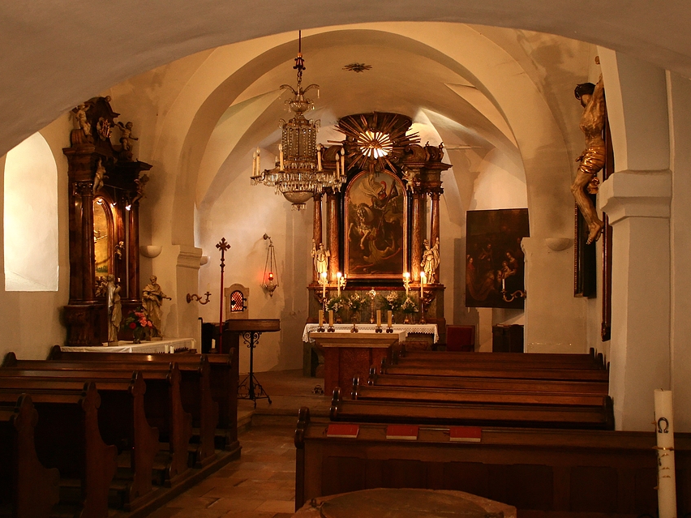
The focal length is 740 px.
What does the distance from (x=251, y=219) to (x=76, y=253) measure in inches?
300

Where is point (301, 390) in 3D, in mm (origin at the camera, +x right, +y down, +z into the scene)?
(-730, 2170, 12147)

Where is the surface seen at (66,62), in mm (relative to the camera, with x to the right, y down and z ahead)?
(-978, -690, 2580)

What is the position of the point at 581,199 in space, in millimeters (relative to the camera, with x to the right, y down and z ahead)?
(1815, -455, 5631)

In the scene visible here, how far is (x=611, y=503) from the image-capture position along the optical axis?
11.9 ft

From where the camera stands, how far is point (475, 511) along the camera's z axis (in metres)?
2.87

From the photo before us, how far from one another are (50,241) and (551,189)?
217 inches

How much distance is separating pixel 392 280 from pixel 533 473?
11144 mm

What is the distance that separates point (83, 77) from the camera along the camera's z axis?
276 cm

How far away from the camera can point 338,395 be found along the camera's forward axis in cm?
450

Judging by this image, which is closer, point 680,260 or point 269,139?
point 680,260

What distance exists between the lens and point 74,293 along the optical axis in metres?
7.77

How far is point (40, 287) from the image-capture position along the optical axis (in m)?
7.60

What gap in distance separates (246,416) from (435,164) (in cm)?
715

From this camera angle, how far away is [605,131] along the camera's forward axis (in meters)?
5.77

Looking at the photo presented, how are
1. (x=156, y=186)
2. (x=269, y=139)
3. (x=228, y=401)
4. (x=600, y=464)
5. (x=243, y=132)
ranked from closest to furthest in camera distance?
(x=600, y=464), (x=228, y=401), (x=156, y=186), (x=243, y=132), (x=269, y=139)

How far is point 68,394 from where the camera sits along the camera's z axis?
5011 millimetres

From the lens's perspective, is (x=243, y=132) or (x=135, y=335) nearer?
(x=135, y=335)

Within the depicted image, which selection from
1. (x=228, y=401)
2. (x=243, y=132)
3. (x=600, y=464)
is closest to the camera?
(x=600, y=464)

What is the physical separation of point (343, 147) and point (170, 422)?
9138 millimetres

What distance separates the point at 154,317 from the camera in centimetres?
888

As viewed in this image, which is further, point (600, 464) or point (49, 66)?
point (600, 464)

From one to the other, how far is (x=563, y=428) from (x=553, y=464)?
54 centimetres
